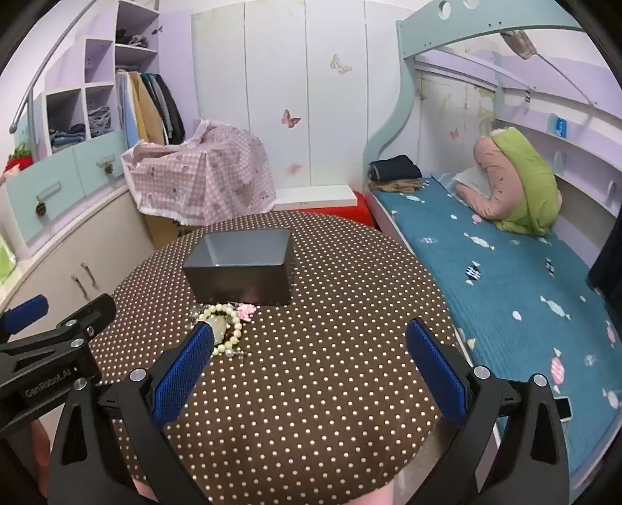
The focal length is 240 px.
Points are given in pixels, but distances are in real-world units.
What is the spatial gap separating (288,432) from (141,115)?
1.46 metres

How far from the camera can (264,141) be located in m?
1.52

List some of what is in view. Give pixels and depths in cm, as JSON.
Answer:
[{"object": "teal cover", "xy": [505, 272], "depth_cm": 74.7}, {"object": "box", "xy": [239, 267], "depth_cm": 29.1}]

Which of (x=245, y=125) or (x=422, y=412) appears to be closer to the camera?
(x=422, y=412)

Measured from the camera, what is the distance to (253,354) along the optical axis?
0.863ft

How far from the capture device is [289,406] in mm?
207

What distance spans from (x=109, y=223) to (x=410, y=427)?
1167mm

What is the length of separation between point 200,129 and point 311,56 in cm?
88.4

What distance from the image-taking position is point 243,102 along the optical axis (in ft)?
4.41

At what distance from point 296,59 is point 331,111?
45.3cm

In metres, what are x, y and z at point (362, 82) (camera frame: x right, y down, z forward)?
(0.375, -1.189, 1.280)

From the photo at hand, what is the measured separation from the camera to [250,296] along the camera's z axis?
319 mm

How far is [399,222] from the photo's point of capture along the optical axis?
1.14 metres

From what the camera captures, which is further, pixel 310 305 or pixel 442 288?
pixel 442 288

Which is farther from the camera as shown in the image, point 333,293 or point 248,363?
point 333,293

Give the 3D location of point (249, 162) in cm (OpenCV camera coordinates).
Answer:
(-32.4, -53.6, 125.1)

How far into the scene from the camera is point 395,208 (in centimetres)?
124.5

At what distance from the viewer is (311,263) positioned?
0.40 m
